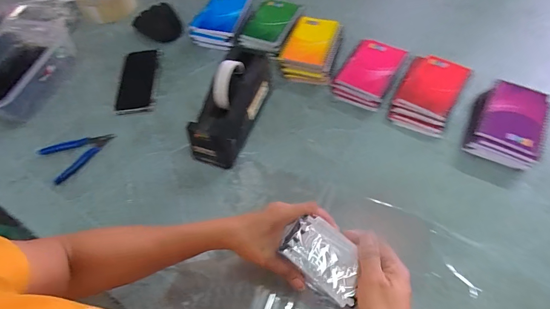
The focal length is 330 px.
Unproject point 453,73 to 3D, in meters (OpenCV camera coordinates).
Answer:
(0.328, -0.148, 0.600)

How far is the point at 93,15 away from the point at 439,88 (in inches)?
34.90

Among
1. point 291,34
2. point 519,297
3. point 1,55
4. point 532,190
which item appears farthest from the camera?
point 1,55

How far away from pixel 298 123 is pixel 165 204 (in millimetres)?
277

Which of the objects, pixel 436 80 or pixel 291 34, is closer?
pixel 436 80

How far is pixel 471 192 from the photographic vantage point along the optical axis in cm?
51.3

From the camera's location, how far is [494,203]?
19.85 inches

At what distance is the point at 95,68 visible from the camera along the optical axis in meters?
0.78

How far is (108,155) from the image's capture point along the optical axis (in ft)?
2.02

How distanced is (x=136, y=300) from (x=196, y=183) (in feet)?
0.65

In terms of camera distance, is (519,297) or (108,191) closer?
(519,297)

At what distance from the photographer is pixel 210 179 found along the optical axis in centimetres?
56.6

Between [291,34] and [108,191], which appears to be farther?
[291,34]

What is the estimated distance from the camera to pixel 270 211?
0.38m

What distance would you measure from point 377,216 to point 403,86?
25.3 cm

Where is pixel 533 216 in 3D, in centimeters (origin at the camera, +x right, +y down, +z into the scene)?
(38.9, 9.4, 49.1)

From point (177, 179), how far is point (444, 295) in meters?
0.44

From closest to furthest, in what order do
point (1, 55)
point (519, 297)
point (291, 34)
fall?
1. point (519, 297)
2. point (291, 34)
3. point (1, 55)

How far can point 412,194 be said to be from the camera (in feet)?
1.68

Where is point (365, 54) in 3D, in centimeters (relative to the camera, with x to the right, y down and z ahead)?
(17.5, -19.3, 63.1)

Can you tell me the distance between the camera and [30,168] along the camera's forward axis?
633 mm

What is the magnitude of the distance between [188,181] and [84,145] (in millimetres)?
235

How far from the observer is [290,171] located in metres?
0.57
